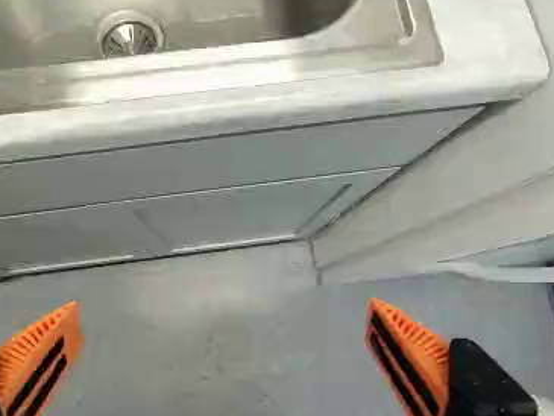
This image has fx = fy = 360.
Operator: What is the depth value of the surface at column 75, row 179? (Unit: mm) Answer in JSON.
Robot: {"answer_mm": 363}
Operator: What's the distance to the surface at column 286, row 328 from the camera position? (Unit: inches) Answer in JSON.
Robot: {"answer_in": 44.3}
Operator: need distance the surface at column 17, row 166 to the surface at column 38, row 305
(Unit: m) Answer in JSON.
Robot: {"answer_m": 0.938}
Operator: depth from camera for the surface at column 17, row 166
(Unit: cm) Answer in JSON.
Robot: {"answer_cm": 30.2}
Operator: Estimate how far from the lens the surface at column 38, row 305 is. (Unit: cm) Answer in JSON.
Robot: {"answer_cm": 101.4}
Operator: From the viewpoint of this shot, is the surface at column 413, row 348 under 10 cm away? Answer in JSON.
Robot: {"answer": false}
